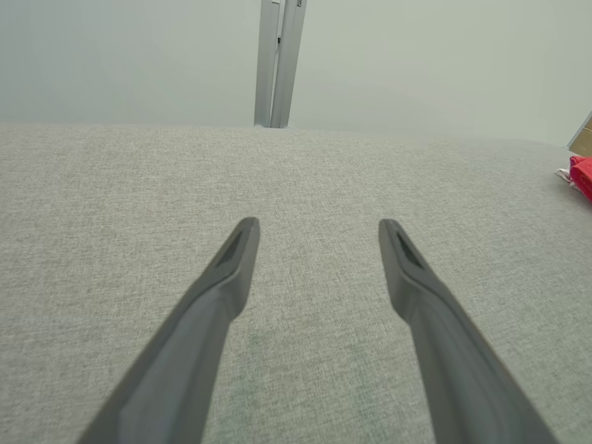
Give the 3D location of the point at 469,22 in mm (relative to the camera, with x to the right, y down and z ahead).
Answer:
(367, -423, 593)

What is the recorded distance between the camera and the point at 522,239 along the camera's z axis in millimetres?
235

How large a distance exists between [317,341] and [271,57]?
556 millimetres

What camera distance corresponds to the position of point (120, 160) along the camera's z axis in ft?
0.782

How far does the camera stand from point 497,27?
612mm

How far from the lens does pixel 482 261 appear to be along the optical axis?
0.207m

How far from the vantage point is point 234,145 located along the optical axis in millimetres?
289

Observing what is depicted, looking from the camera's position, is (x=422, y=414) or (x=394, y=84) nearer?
(x=422, y=414)

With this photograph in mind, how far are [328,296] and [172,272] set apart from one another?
8.5 centimetres

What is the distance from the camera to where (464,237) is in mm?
223

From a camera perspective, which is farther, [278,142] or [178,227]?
[278,142]

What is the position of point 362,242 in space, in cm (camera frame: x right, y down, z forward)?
(4.5, 1.4, 20.2)

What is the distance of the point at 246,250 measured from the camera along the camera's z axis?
0.089 meters

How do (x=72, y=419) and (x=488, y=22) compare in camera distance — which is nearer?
(x=72, y=419)

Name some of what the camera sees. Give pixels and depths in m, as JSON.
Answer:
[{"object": "cushion", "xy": [100, 185], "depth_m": 0.209}]

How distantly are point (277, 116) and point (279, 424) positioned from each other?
23.73 inches

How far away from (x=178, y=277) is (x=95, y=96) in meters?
0.537

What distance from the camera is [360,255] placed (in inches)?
7.57
